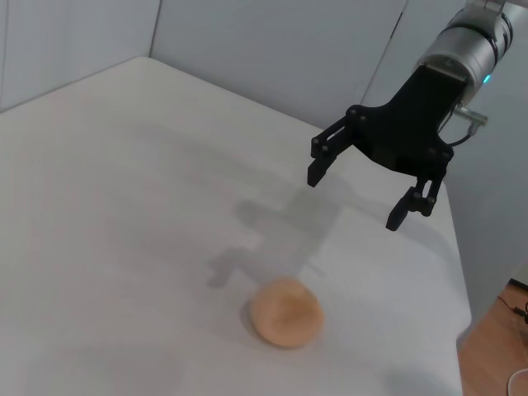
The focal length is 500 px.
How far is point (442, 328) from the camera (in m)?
0.529
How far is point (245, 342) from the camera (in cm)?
42.2
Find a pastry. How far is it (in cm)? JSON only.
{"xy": [285, 312], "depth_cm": 45.7}
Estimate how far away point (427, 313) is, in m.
0.544
